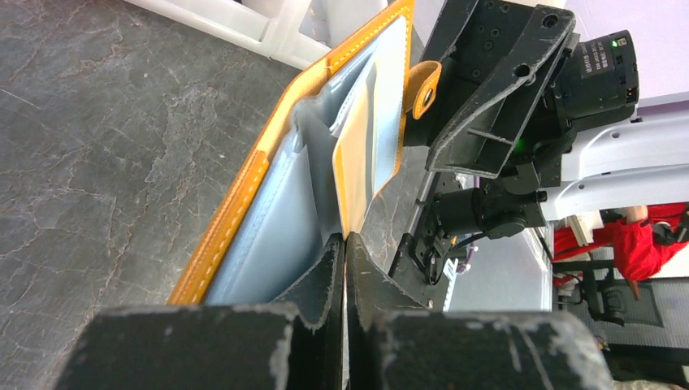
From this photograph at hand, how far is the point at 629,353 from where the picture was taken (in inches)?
131.70

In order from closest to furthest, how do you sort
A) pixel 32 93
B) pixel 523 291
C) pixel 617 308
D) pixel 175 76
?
pixel 32 93
pixel 175 76
pixel 523 291
pixel 617 308

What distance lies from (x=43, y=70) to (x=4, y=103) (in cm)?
2.9

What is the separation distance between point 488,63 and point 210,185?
21.2cm

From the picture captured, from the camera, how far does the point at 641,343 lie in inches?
130.80

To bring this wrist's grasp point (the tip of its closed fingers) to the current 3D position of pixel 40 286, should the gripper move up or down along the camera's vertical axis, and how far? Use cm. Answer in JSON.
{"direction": "down", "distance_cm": 2.9}

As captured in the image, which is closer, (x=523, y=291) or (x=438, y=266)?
(x=438, y=266)

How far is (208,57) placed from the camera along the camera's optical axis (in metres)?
0.28

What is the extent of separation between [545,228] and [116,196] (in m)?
1.05

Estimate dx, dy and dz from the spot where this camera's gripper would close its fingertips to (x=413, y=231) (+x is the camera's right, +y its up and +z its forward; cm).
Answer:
(8.5, -2.9, 31.7)

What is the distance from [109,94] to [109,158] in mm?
43

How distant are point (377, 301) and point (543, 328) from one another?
0.05 m

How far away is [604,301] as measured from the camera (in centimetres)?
347.1

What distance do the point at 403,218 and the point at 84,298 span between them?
1.120ft

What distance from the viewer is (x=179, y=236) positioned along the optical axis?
0.24 m

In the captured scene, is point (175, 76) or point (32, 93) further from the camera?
point (175, 76)

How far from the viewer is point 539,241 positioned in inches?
36.38

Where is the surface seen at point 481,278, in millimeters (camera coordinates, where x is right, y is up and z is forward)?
(224, -141, 599)

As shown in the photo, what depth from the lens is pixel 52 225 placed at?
0.19 metres

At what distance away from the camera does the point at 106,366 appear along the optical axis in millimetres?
30

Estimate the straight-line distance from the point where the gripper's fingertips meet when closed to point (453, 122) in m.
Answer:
0.08

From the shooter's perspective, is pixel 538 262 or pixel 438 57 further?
pixel 538 262

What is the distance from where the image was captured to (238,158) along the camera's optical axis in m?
0.29

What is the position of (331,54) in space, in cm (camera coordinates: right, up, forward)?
(-0.6, 4.6, 11.4)

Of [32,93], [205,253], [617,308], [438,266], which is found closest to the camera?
[205,253]

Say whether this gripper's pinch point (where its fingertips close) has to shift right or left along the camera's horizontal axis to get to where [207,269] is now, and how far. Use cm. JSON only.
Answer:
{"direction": "left", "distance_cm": 3.3}

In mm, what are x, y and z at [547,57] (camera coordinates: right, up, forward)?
(108, 76, 192)
